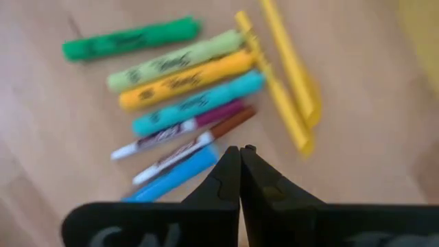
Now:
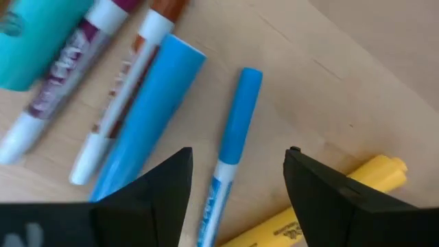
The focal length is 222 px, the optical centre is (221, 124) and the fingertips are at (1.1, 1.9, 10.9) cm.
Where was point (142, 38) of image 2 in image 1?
[197, 141]
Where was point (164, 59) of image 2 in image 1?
[199, 157]
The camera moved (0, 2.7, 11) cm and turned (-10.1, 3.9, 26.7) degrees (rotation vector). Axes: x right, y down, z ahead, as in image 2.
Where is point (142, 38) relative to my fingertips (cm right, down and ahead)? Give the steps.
Match in image 1: (197, 141)
Lens distortion: small
Corrected for the turn = (197, 141) rotated by (10.1, -3.9, -26.7) degrees = (183, 116)
Disparity in y = 116 - 38 = 78 px
Pixels from centre = 116 - 124 = -8 px
Depth = (focal length × move down - pixels from centre × move ahead) / disparity = (222 × 2.7 - (-8) × 11) / 78 = (599.4 - (-88)) / 78 = 687.4 / 78 = 8.8 cm
Right of the camera = (x - centre x) × depth / focal length = (142 - 221) × 8.8 / 222 = -3.1 cm
Down from the camera = (y - centre y) × depth / focal length = (38 - 124) × 8.8 / 222 = -3.4 cm
From the fingertips = (right, down, depth) - fingertips = (-3.1, -3.4, 8.8) - (1.1, 1.9, 10.9) = (-4.2, -5.3, -2.1) cm
Between the fingers? no
